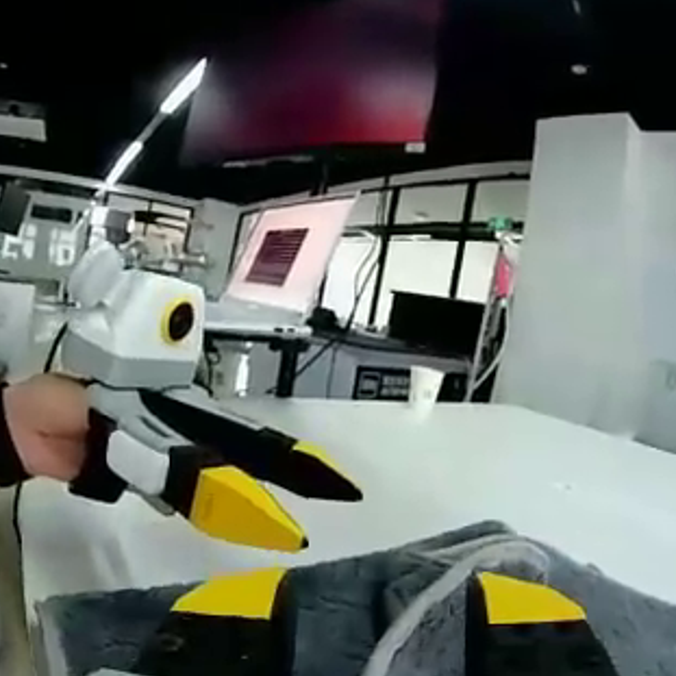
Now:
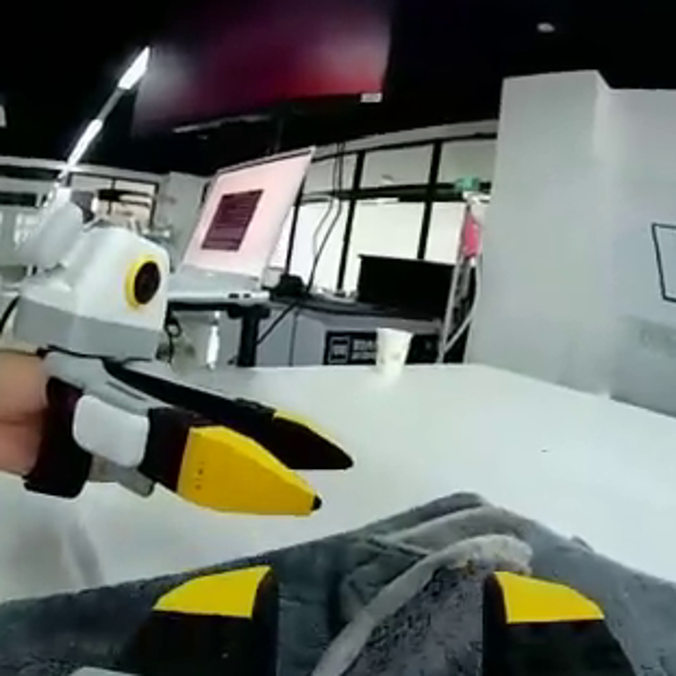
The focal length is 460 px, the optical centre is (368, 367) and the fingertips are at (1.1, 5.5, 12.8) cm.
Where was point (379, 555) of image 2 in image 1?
[419, 566]
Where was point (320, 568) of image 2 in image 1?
[362, 579]
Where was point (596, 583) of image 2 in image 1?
[606, 603]
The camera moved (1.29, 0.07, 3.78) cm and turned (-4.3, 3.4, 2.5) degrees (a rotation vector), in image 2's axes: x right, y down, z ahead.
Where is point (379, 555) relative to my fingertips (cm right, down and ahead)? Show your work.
Match in image 1: (419, 566)
Lens distortion: too large to triangulate
Estimated depth ≈ 22.1 cm
Right of the camera ≈ 0.5 cm
Down from the camera ≈ 9.6 cm
From the fingertips = (right, down, depth) - fingertips = (0.5, 9.6, 22.1) - (1.1, 5.5, 12.8) = (-0.6, 4.1, 9.3) cm
Would the fingertips close on that exact spot? no
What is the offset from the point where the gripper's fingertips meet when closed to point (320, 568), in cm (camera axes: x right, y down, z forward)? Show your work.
Match in image 1: (362, 579)
Lens distortion: too large to triangulate
Estimated depth ≈ 23.9 cm
Right of the camera ≈ -2.7 cm
Down from the camera ≈ 11.3 cm
From the fingertips = (right, down, depth) - fingertips = (-2.7, 11.3, 23.9) - (1.1, 5.5, 12.8) = (-3.8, 5.8, 11.1) cm
Would the fingertips close on that exact spot? no
